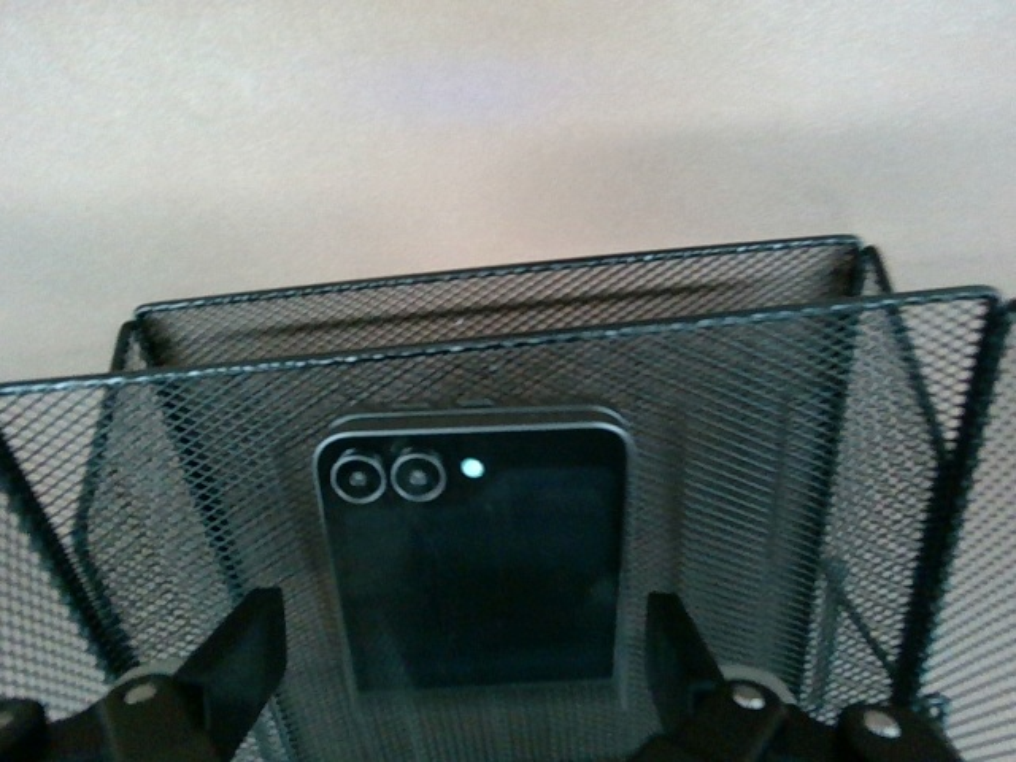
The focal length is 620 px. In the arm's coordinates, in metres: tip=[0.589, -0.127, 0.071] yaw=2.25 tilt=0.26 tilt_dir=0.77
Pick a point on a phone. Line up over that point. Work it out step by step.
Phone: pixel (473, 523)
Spot straight below the gripper: (471, 607)
Error right in the picture ≈ 0.002 m
Error up in the picture ≈ 0.033 m
Picture right, in the arm's axes = (cos(yaw), sin(yaw)) = (cos(2.25), sin(2.25)) = (-0.628, 0.778)
Picture up, in the arm's axes = (-sin(yaw), cos(yaw)) = (-0.778, -0.628)
Move = error right × picture right + error up × picture up = 0.002 × (-0.628, 0.778) + 0.033 × (-0.778, -0.628) = (-0.027, -0.019) m
Target = tip + move = (0.589, -0.127) + (-0.027, -0.019) = (0.562, -0.146) m
Distance to move = √((-0.027)² + (-0.019)²) = 0.033 m
Lined up before the move (within 0.02 m)? 0.033 ≥ 0.02, so no
